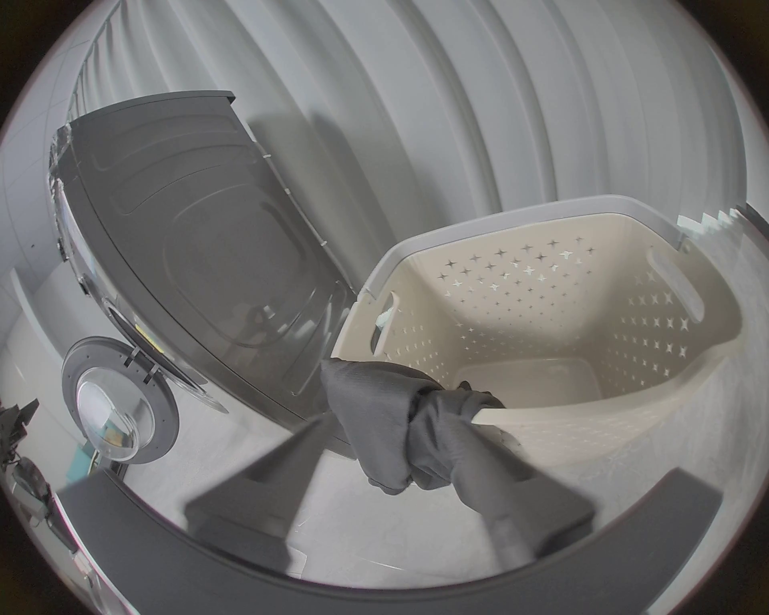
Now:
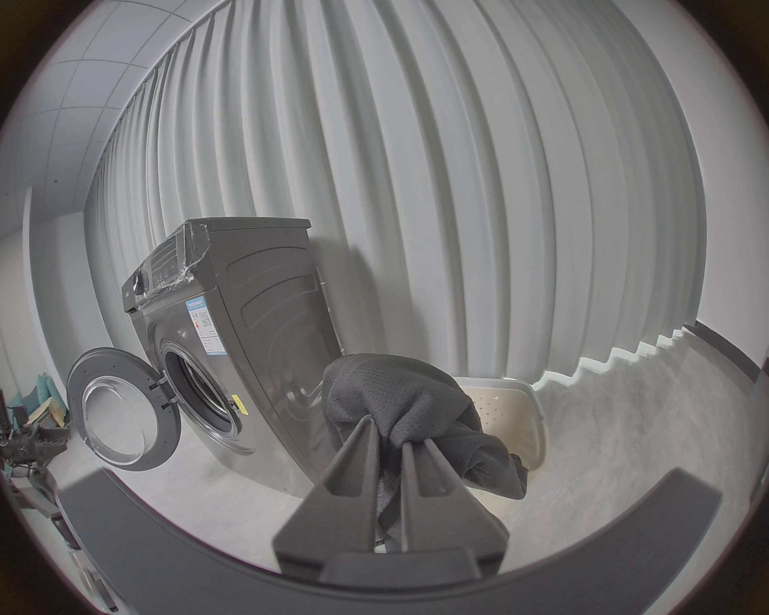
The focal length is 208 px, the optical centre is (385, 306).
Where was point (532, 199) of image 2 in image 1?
out of view
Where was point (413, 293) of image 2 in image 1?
[406, 142]
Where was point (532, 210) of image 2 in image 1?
out of view
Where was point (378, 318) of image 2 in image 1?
[366, 190]
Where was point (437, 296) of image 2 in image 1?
[441, 134]
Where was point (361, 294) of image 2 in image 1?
[336, 168]
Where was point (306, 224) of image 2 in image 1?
[227, 94]
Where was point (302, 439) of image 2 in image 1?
[263, 375]
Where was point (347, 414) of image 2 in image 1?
moved
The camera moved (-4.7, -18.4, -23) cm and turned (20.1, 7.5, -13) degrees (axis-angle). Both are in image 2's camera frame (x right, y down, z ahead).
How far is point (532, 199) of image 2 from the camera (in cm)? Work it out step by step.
Same point in image 1: out of view, so can't triangulate
Depth by eye ~ 59.1 cm
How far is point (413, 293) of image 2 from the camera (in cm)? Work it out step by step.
Same point in image 1: (406, 142)
Lens distortion: too large to triangulate
Depth by eye ~ 83.1 cm
